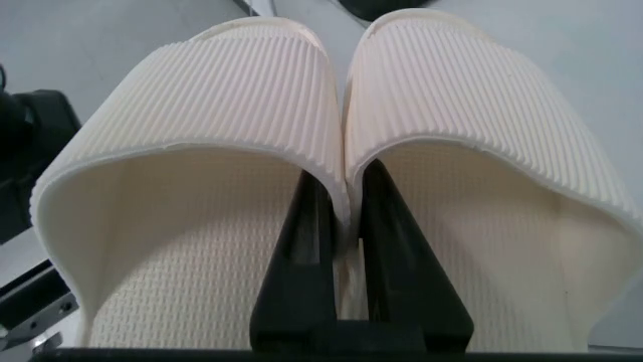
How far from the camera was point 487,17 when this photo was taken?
32.6cm

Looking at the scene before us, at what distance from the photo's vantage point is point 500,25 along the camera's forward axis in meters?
0.32

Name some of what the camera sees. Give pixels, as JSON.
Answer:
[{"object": "cream slippers", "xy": [201, 131]}]

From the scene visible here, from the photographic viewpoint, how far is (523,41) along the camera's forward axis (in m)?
0.31
